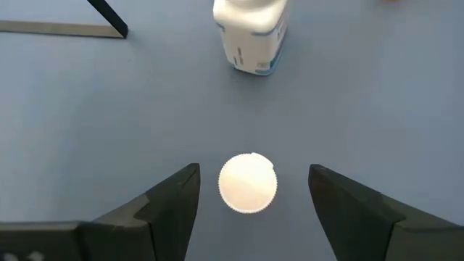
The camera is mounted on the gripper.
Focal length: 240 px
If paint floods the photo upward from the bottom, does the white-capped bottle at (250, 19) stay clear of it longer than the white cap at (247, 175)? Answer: Yes.
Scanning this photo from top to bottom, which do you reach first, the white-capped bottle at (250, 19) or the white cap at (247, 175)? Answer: The white-capped bottle.
